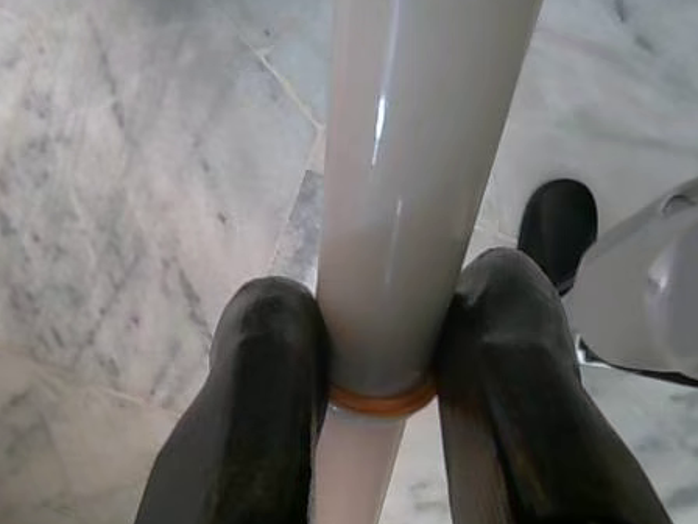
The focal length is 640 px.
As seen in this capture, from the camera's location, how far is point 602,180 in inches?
24.53

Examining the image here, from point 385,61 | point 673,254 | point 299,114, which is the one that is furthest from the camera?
point 299,114

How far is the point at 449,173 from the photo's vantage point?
77 mm

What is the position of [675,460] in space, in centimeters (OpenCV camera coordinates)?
(33.1, 20.2, 64.2)

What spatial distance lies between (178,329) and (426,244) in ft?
2.03

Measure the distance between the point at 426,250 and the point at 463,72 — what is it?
2.3 cm

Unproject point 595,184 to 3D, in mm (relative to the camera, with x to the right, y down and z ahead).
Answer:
(240, -75, 624)

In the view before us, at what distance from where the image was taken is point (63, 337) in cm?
67.9

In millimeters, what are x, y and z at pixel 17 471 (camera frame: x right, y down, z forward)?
(-372, 236, 691)

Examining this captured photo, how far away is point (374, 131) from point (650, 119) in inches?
24.76

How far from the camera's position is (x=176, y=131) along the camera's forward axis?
2.176ft

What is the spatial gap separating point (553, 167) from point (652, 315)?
1.093 ft

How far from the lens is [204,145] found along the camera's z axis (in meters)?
0.66

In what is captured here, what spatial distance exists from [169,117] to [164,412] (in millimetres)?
314

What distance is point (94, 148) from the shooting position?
0.67 m

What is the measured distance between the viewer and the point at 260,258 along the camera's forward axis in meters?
0.66

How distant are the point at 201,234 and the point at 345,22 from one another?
611mm

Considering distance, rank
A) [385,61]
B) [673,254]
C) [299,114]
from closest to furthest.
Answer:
[385,61], [673,254], [299,114]

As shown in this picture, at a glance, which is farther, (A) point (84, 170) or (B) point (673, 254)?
(A) point (84, 170)

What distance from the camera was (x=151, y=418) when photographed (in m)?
0.67

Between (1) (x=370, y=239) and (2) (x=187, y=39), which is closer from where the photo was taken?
(1) (x=370, y=239)

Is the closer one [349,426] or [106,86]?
[349,426]

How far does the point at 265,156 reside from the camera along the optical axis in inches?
25.78
